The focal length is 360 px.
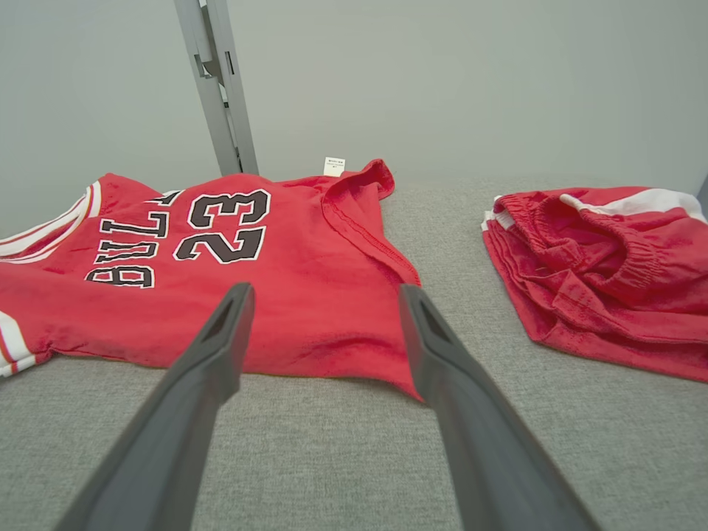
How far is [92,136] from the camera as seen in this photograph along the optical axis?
2.080ft

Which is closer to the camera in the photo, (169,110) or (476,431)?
(476,431)

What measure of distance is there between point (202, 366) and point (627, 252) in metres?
0.24

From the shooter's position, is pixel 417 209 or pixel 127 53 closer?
pixel 417 209

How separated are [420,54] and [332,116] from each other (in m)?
0.17

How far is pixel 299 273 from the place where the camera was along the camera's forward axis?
0.27 m

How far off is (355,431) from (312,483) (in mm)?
32

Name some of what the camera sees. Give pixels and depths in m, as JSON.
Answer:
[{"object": "jersey", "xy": [285, 294], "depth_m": 0.245}]

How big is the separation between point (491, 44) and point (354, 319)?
0.61m

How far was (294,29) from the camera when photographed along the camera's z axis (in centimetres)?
57.6

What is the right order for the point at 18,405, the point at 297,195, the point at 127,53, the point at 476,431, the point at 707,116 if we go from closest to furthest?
1. the point at 476,431
2. the point at 18,405
3. the point at 297,195
4. the point at 127,53
5. the point at 707,116

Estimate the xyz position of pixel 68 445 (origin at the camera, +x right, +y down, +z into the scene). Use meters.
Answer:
(-0.151, 0.096, 0.174)

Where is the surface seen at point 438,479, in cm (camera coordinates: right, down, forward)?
(3.8, 9.6, 16.9)

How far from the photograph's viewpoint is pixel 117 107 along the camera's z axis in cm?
61.1

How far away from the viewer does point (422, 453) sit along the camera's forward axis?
0.18 meters

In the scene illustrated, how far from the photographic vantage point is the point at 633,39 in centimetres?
63.3

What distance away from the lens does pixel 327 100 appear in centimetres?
64.2

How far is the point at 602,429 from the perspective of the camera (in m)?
0.19
